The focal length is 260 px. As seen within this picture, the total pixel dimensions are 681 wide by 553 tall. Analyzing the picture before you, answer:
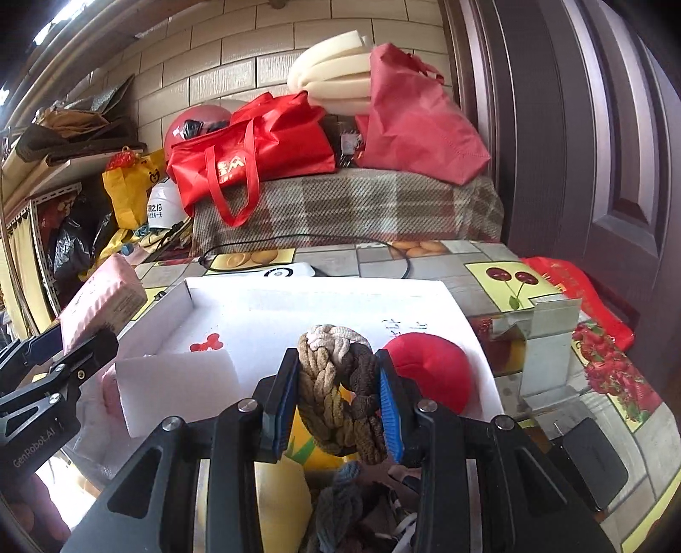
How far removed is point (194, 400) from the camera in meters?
0.135

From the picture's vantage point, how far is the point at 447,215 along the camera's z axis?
49.1cm

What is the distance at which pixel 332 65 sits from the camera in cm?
44.6

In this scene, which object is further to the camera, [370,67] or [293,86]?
[293,86]

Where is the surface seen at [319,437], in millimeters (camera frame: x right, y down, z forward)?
(-8, 63, 98)

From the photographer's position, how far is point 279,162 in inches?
19.47

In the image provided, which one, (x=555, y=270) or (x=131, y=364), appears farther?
(x=555, y=270)

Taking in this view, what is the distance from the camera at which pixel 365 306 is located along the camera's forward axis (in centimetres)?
26.0

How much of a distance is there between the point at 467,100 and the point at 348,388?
2.598 feet

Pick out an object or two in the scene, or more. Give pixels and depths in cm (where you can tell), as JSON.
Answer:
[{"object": "red soft ball", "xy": [430, 370], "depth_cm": 14.2}, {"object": "door", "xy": [574, 127]}, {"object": "black cable", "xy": [302, 235]}]

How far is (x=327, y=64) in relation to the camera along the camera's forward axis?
444 millimetres

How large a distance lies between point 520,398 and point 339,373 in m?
0.169

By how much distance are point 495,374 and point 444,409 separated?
0.162m

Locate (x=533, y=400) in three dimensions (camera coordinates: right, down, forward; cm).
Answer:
(15.6, 9.0, 15.2)

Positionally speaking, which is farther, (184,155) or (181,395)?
(184,155)

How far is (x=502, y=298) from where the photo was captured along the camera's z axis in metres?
0.280

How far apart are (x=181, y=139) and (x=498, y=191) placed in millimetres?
844

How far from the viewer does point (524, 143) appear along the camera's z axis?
41.5 centimetres
